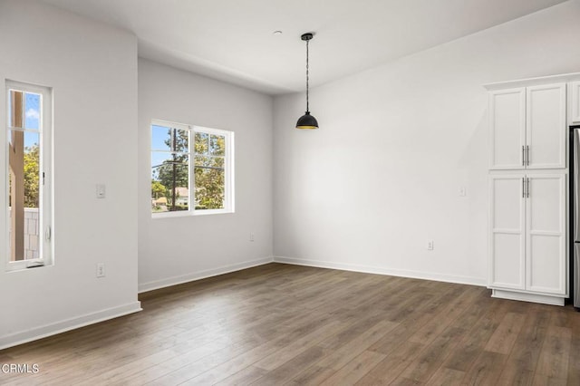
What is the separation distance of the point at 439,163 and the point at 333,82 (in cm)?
216

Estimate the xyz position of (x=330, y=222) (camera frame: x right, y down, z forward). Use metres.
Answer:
(0.65, 0.48, 6.62)

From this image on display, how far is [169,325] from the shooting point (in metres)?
3.77

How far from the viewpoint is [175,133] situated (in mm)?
5555

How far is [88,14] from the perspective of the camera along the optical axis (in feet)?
12.4

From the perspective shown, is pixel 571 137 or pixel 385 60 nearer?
pixel 571 137

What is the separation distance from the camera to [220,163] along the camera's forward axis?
6363mm

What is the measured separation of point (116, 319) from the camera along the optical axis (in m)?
3.99

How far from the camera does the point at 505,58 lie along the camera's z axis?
5125mm

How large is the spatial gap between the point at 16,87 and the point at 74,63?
1.80 ft

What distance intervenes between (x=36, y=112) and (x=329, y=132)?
13.7ft

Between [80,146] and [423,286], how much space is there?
429cm

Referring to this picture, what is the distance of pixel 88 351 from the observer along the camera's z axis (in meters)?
3.18

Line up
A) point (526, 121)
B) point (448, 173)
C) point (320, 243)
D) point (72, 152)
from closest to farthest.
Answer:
point (72, 152)
point (526, 121)
point (448, 173)
point (320, 243)

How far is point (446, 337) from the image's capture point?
3.46 m

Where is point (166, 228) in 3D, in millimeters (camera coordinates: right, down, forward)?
(-1617, 468, 5344)

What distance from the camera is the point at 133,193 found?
429cm

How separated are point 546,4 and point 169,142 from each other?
16.0 feet

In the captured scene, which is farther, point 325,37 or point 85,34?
point 325,37

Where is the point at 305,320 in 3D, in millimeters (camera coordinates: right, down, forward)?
(153, 1226, 3936)

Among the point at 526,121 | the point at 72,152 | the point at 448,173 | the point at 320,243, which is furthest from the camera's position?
the point at 320,243

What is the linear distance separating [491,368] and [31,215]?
385 cm

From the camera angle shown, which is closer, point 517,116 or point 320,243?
point 517,116
